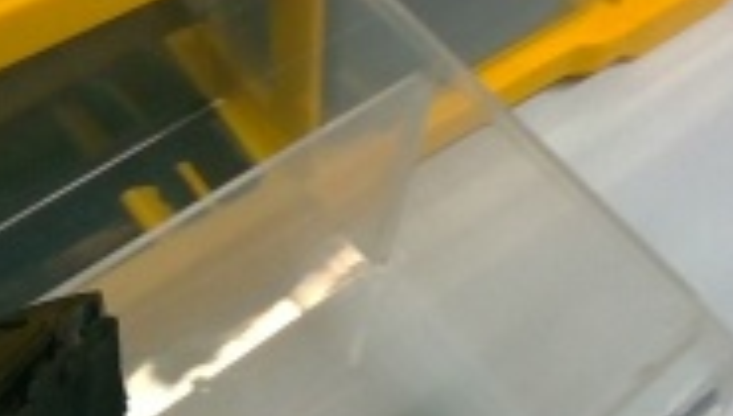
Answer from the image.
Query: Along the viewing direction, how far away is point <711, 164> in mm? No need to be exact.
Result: 281 millimeters
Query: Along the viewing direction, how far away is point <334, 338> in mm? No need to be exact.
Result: 233 millimeters
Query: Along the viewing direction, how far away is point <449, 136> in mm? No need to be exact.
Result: 169 millimeters
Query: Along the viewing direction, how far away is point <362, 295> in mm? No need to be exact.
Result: 241 millimeters
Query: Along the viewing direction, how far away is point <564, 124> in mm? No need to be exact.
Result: 284 millimeters
